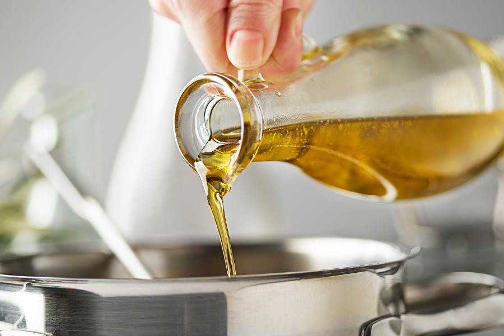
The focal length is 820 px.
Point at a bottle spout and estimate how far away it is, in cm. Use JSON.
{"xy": [218, 117], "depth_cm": 29.4}
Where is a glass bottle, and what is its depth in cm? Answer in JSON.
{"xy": [378, 113], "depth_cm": 33.9}
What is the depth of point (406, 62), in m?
0.358
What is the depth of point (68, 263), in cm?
34.0
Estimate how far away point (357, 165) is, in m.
0.344
